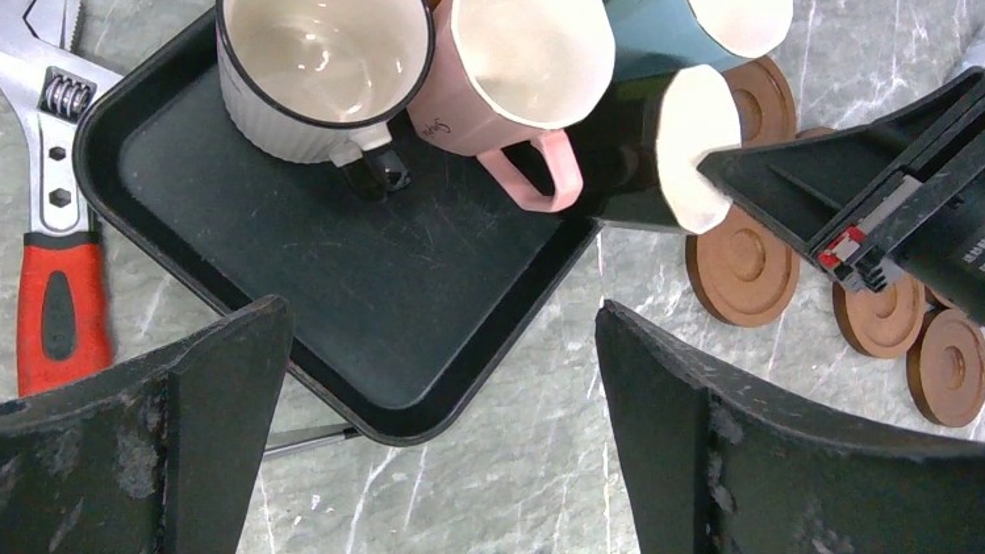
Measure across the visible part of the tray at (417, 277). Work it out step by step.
True span ~ 24.0 cm
Edges: (136, 70), (506, 350)
Span in the image = sqrt((506 - 136)**2 + (350 - 70)**2) = 464 px
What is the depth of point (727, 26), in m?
0.30
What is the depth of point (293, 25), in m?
0.27
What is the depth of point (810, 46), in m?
0.49
